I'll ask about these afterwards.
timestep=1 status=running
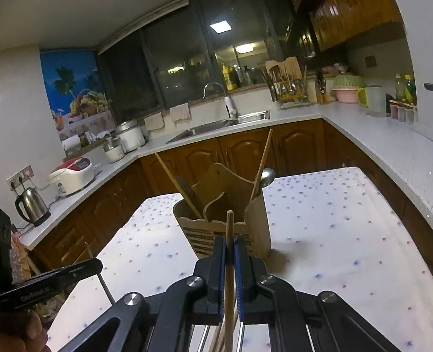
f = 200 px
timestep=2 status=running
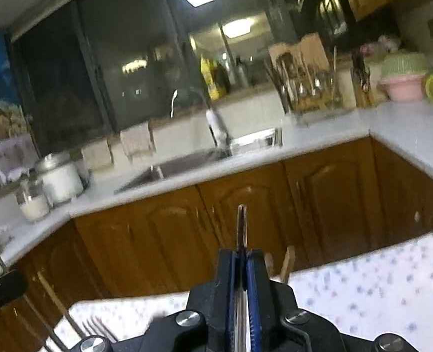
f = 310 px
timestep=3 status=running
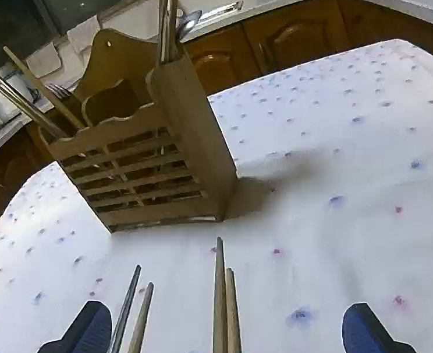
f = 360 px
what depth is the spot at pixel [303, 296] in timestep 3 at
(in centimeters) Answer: 20.5 cm
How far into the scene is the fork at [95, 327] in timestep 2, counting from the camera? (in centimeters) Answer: 50.2 cm
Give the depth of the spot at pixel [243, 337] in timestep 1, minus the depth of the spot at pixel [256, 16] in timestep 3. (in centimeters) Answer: -96.8 cm
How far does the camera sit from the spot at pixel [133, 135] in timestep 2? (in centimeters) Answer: 180.5 cm
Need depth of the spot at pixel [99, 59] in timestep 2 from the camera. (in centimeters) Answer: 192.2 cm
